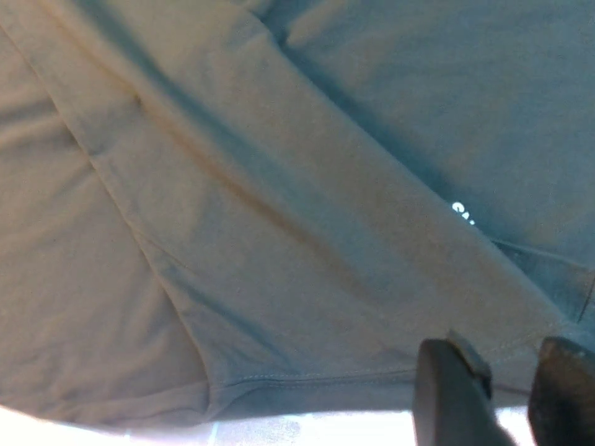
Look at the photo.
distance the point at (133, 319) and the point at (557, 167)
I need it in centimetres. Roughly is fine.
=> 26 centimetres.
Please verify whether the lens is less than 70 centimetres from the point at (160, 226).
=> Yep.
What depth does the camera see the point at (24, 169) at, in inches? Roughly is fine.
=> 15 inches.
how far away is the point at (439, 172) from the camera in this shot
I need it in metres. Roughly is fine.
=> 0.33 metres.
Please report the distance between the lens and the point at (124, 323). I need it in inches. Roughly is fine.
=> 13 inches.
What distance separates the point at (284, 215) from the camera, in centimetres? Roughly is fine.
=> 34 centimetres.
